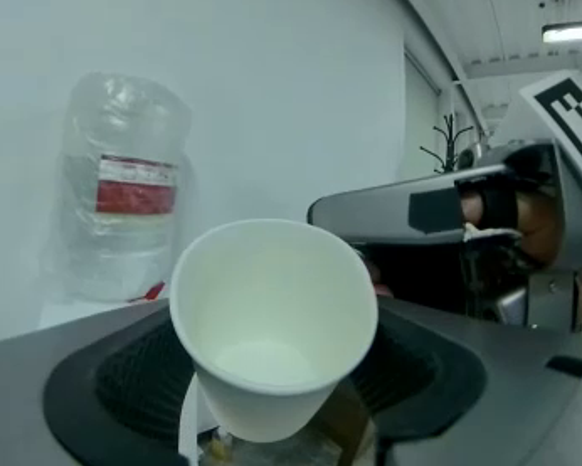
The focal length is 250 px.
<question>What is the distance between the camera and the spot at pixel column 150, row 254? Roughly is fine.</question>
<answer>17 inches</answer>
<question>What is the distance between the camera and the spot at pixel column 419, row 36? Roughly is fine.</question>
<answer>71 inches</answer>
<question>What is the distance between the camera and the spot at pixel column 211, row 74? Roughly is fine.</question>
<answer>26 inches</answer>
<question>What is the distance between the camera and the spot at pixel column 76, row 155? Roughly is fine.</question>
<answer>13 inches</answer>
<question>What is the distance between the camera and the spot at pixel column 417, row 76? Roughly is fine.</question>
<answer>86 inches</answer>
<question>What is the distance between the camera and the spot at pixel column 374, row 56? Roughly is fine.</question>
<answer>50 inches</answer>
